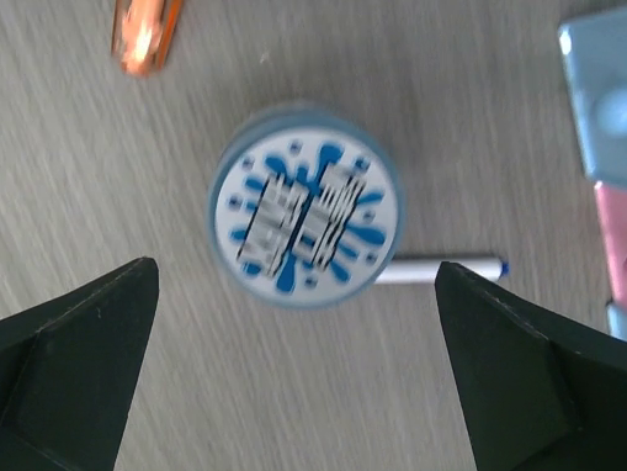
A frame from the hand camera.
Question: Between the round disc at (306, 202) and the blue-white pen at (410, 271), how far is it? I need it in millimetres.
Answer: 100 millimetres

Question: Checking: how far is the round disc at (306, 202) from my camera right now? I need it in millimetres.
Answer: 152 millimetres

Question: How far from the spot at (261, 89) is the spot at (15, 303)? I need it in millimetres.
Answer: 157 millimetres

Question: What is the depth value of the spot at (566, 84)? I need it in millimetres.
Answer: 215 millimetres

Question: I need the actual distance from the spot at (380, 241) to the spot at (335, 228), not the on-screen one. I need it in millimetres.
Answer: 15 millimetres

